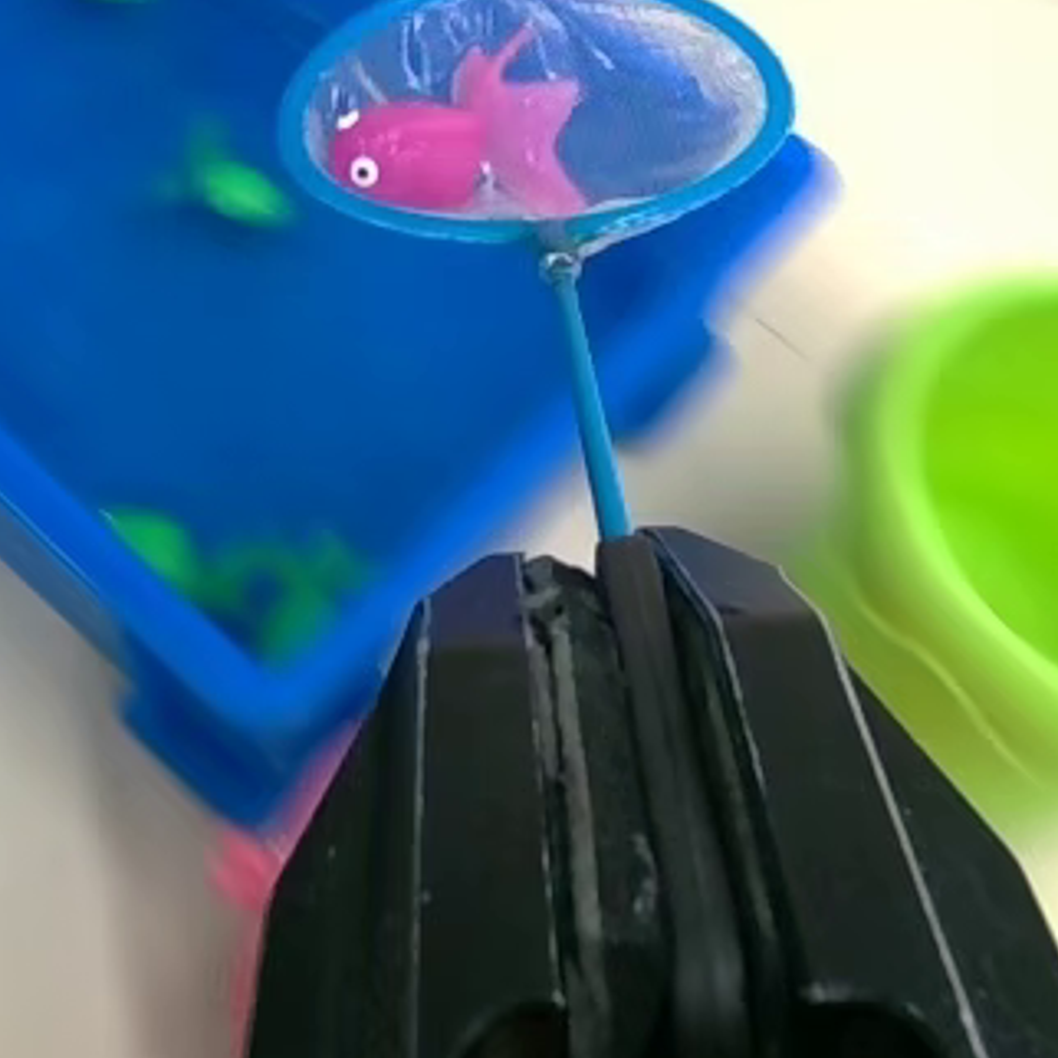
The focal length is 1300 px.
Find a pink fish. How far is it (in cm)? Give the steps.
Position in the image: (405, 156)
Endpoints: (330, 145), (565, 120)
Size in pixels = √((565 - 330)² + (145 - 120)²) = 236 px
Real size ≈ 3.8 cm
Distance = focal length · real size / size in pixels = 1300 · 3.8 / 236 = 20.9 cm
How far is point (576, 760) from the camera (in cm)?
6.7
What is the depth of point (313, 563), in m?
0.296
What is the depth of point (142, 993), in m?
0.257
